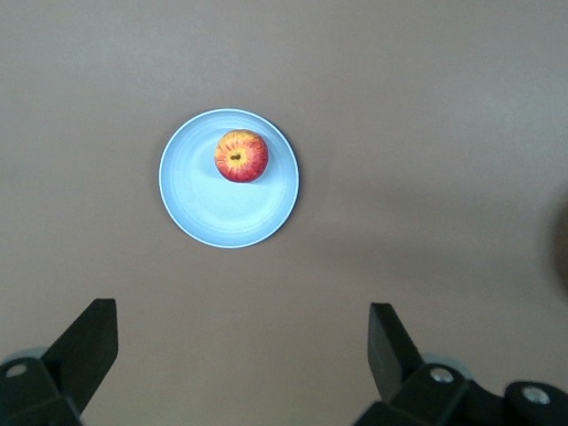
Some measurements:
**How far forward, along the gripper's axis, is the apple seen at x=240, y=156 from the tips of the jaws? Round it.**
40 cm

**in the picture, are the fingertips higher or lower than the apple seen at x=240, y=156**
lower

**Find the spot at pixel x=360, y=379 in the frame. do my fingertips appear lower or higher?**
higher

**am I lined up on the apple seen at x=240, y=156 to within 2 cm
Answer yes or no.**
no

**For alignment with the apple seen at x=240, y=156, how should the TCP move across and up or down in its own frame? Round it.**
3 cm left and 4 cm up

